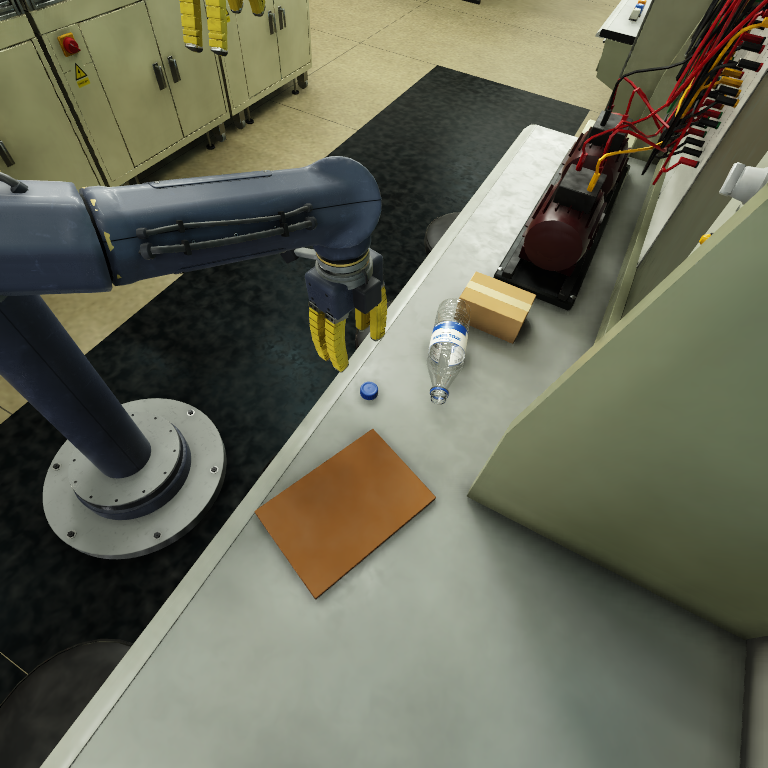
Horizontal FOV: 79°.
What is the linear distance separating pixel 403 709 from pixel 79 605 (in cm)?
116.8

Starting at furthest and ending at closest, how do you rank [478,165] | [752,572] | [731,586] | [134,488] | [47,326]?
[478,165], [134,488], [47,326], [731,586], [752,572]

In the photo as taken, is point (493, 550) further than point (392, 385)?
No

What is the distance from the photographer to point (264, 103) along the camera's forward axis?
300.8cm

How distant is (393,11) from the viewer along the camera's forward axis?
13.541 ft

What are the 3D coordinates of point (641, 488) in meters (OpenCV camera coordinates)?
(0.274, 0.111, 0.492)

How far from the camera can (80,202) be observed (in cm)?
33.9

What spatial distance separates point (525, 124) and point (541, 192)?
2.31m

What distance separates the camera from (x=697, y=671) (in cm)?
58.8

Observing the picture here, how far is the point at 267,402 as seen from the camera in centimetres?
170.6

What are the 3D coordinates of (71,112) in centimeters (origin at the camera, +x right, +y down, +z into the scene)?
(-129.9, -112.9, 192.4)

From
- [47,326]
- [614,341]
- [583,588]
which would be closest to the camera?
[614,341]

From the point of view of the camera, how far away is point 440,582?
2.065 ft

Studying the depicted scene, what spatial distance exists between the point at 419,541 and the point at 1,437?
5.296ft

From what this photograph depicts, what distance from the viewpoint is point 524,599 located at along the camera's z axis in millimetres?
624

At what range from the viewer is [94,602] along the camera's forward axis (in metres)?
1.29

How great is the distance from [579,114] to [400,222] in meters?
1.83

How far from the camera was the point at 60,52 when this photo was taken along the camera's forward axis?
5.801ft

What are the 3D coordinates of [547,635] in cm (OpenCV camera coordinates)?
(21.2, 32.6, 60.0)

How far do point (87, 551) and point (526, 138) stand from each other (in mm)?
1742

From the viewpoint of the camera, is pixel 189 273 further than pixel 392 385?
Yes

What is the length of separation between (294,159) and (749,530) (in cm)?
276.3

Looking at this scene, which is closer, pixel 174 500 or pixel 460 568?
pixel 460 568
